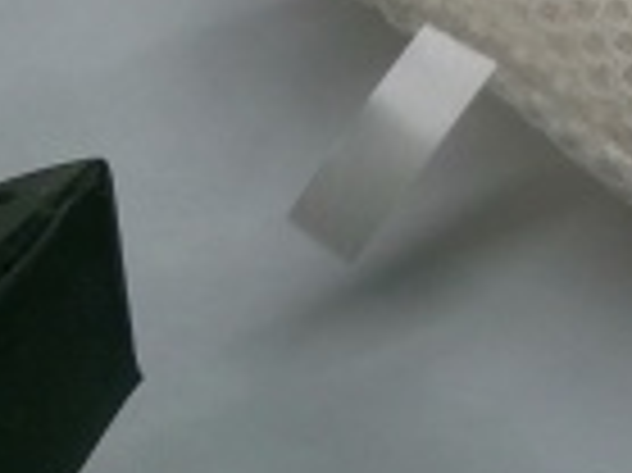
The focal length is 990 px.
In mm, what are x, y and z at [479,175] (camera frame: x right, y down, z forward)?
(28, -11, 168)

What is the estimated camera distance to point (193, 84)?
171 millimetres

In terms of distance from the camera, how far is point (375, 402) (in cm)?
15.8

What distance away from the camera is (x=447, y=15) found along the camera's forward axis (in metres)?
0.13

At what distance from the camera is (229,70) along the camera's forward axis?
172 mm

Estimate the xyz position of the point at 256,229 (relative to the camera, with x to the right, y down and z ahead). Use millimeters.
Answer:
(-9, -1, 165)

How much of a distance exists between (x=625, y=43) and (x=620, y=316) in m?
0.06

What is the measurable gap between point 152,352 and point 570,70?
0.08m

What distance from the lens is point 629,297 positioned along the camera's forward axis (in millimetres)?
162

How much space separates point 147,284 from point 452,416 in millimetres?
52

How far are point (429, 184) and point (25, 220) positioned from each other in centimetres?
9.5

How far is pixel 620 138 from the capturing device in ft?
0.40

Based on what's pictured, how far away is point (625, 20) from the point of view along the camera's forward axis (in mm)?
120

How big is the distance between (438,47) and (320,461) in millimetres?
66

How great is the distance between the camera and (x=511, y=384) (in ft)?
0.52

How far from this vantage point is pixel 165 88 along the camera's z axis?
0.17 meters

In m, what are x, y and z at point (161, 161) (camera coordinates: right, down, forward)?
(-0.025, -0.013, 0.168)

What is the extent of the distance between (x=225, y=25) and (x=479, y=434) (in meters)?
0.08
